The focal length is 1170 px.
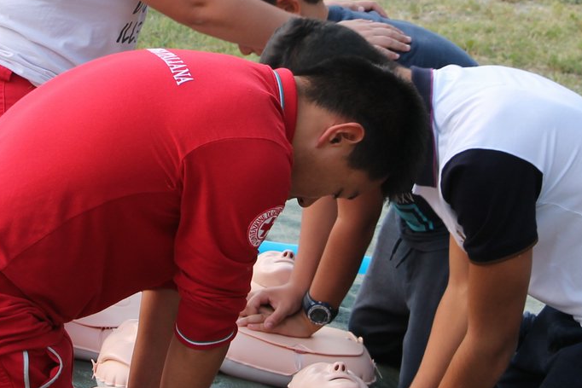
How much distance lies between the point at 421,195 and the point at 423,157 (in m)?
0.33

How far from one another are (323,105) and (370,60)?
152mm

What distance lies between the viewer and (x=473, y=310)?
231 centimetres

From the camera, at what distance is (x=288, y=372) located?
9.60 ft

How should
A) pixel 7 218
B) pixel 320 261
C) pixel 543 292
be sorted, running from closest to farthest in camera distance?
pixel 7 218 → pixel 543 292 → pixel 320 261

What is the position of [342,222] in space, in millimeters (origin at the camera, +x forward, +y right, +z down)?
(2857, 124, 67)

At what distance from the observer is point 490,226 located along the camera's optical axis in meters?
2.20

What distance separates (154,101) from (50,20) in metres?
0.96

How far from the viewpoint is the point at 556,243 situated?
2.42 m

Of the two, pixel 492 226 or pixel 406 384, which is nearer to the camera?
pixel 492 226

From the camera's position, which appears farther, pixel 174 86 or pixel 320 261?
pixel 320 261

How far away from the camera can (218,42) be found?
17.8 feet

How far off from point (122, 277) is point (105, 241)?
0.11m

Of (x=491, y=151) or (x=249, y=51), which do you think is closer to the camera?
(x=491, y=151)

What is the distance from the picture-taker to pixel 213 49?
542 cm

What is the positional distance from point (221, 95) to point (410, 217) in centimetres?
105

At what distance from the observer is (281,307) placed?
296cm

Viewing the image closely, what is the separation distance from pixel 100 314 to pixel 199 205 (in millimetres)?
1081

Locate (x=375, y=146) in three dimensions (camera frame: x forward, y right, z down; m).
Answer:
(2.02, 0.15, -0.08)

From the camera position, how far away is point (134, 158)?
193 cm

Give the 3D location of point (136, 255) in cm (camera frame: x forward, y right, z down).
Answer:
(204, -27, 11)

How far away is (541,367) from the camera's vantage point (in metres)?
2.68

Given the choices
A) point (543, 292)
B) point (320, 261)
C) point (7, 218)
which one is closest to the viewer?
point (7, 218)
